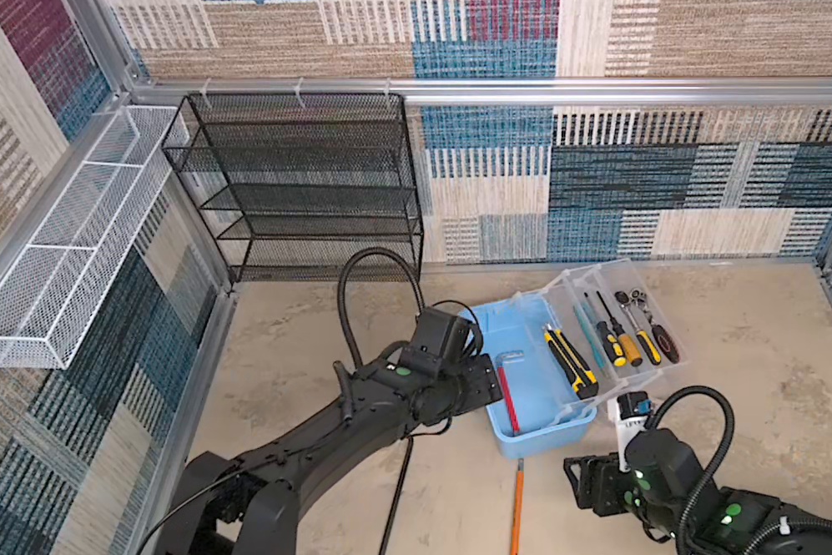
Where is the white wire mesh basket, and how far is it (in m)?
(45, 301), 0.728 m
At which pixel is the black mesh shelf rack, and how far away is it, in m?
(290, 186), 1.120 m
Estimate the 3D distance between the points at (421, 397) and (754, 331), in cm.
72.0
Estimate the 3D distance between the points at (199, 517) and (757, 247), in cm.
111.6
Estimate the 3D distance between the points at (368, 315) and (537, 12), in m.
0.584
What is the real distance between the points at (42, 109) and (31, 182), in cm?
9.7
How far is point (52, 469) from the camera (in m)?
0.794
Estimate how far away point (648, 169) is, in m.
1.118
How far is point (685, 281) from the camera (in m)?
1.212
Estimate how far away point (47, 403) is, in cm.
79.3
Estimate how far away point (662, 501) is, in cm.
65.5
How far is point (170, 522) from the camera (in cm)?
47.7
